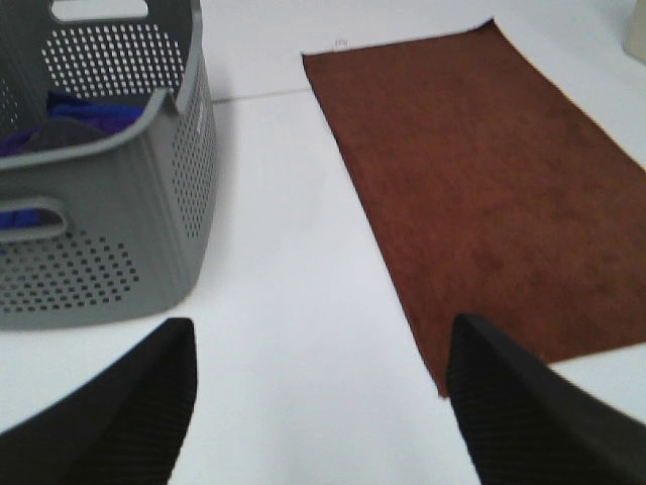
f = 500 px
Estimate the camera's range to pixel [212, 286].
47.8 cm
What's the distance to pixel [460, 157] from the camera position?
60.6 cm
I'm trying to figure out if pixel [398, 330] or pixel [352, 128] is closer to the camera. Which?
pixel [398, 330]
